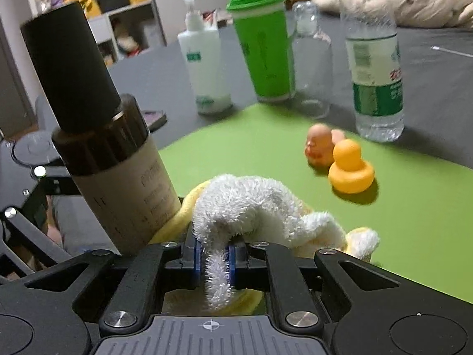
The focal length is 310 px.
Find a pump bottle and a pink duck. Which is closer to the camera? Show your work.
Pump bottle: pixel (205, 54), depth ≈ 45.4 cm
Pink duck: pixel (319, 144), depth ≈ 30.0 cm
Depths: 30.0 < 45.4
Closer to the camera: pink duck
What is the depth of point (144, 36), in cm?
248.8
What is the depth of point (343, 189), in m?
0.263
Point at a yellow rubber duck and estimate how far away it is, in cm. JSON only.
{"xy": [350, 168], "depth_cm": 26.4}
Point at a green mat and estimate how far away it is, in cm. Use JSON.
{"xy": [419, 241], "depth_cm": 19.6}
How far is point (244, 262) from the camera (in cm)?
9.7
